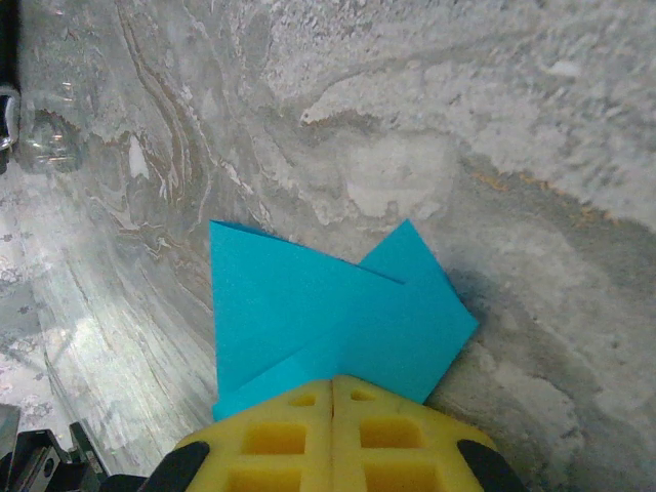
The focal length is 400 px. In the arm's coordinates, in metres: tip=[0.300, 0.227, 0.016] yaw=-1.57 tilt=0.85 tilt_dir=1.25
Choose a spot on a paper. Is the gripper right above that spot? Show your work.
Paper: at (303, 315)
Going straight down, the gripper lands at: (343, 392)
Offset right in the picture ~ -0.011 m
Offset up in the picture ~ 0.017 m
Picture right, in the arm's axes = (cos(yaw), sin(yaw)) = (cos(-1.57), sin(-1.57)) = (0.001, -1.000)
Picture up, in the arm's axes = (-sin(yaw), cos(yaw)) = (1.000, 0.001)
Move = offset right * picture right + offset up * picture up = -0.011 * (0.001, -1.000) + 0.017 * (1.000, 0.001) = (0.017, 0.011) m
New position = tip + move = (0.300, 0.227) + (0.017, 0.011) = (0.317, 0.238) m
Length of the move = sqrt(0.017**2 + 0.011**2) = 0.02025 m
Lined up (within 0.02 m)? 0.02025 >= 0.02, so no
